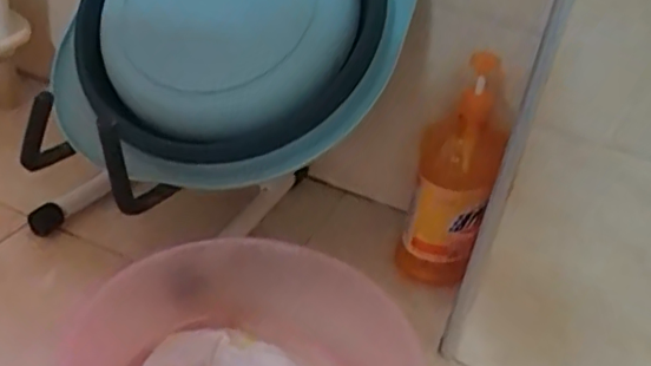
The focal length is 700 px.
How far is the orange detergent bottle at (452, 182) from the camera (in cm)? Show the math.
Endpoints: (493, 53), (418, 280)
Physical span ≈ 27.4 cm
Apparent span = √((493 - 418)² + (280 - 53)²) = 239 px
Depth = focal length · physical span / apparent span = 700 · 27.4 / 239 = 80.3 cm
